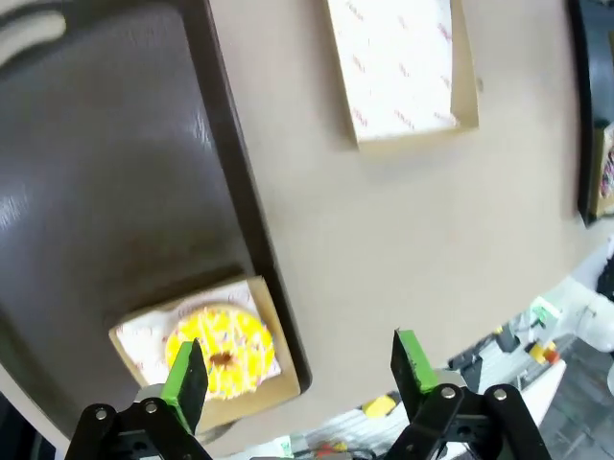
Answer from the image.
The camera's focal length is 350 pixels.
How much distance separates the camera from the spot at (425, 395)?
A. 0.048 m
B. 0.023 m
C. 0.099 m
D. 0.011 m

C. 0.099 m

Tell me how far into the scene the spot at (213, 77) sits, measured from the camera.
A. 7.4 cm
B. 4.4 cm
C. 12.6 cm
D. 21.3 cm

D. 21.3 cm

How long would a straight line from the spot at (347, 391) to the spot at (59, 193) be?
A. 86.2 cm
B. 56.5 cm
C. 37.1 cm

C. 37.1 cm

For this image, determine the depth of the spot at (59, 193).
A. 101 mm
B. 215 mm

B. 215 mm

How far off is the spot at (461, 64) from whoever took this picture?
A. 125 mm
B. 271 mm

B. 271 mm

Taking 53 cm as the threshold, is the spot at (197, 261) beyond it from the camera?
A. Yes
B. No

B. No

